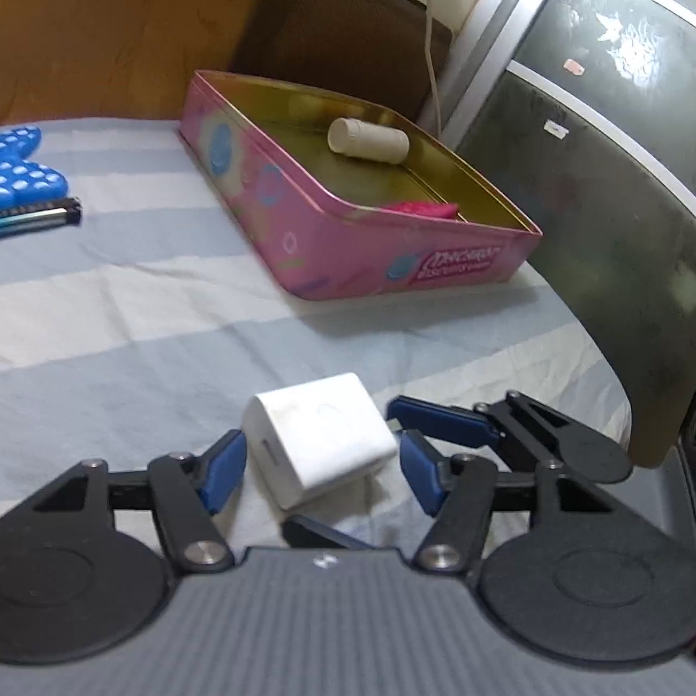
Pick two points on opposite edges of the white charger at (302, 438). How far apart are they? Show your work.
True size ≈ 5.8 cm
Edges: (254, 461), (374, 405)
Size in pixels = sqrt((374 - 254)^2 + (461 - 405)^2) = 132 px
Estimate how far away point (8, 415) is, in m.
0.127
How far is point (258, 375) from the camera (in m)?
0.194
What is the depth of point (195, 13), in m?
0.312
